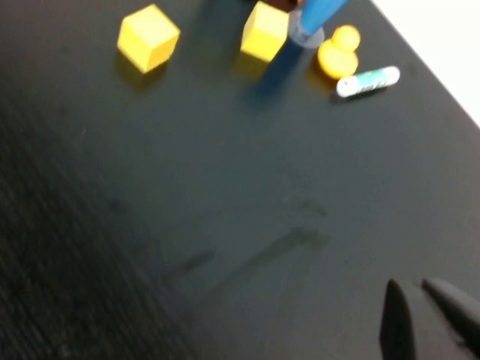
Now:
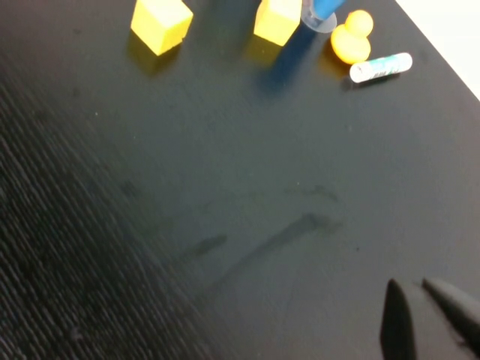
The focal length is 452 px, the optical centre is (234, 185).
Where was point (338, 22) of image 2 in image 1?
[325, 37]
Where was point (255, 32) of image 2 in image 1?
[242, 49]
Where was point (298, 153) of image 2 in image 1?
[286, 167]
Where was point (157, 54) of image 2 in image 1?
[144, 72]
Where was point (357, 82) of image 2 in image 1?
[344, 97]
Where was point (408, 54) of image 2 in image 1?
[395, 68]
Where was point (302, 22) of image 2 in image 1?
[289, 37]
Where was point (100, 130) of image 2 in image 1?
[88, 147]
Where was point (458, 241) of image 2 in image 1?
[446, 252]
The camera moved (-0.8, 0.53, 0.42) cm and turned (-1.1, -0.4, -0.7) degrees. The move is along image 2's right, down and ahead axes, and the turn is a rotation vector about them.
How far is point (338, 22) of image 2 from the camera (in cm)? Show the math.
Same point in image 1: (325, 37)
Lens distortion: small
Corrected for the turn = (325, 37) rotated by (1.1, 0.4, 0.7) degrees = (331, 28)
Parallax in x = 331 - 338 = -7 px, too small to triangulate
Estimated depth ~ 54.7 cm
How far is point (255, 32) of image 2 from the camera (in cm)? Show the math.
Same point in image 1: (242, 49)
Lens distortion: small
Corrected for the turn = (242, 49) rotated by (1.1, 0.4, 0.7) degrees = (247, 40)
Parallax in x = 247 - 255 = -8 px, too small to triangulate
Estimated depth ~ 48.0 cm
